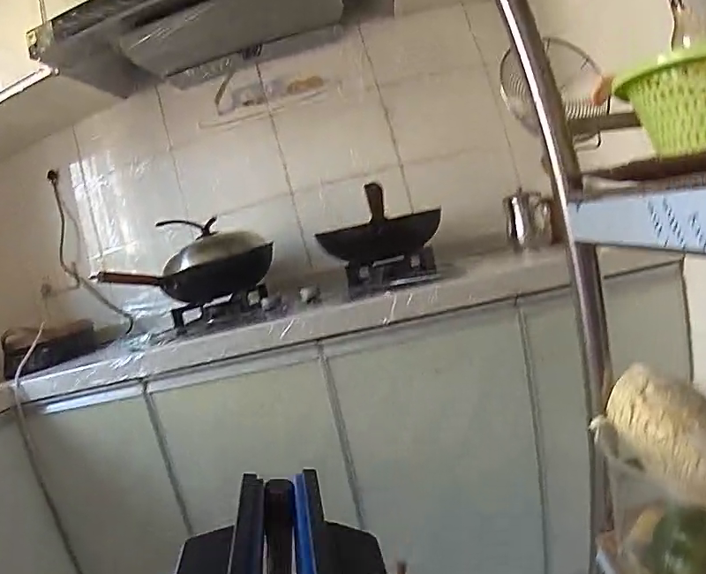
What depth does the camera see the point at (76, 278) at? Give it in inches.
The depth is 65.8 in.
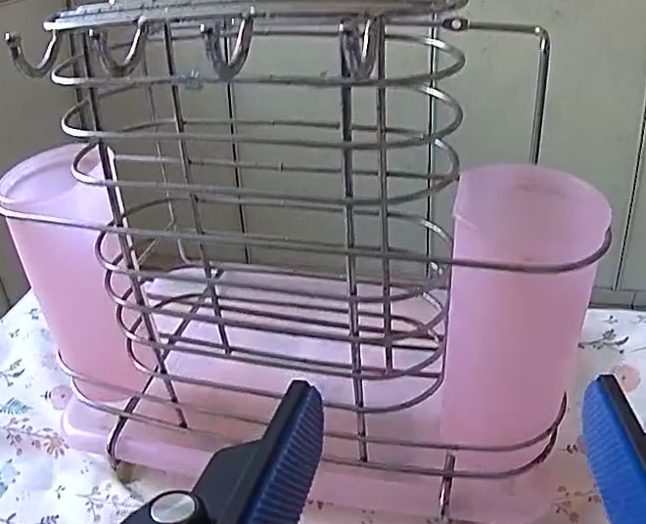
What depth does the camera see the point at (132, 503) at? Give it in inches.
The depth is 11.8 in.
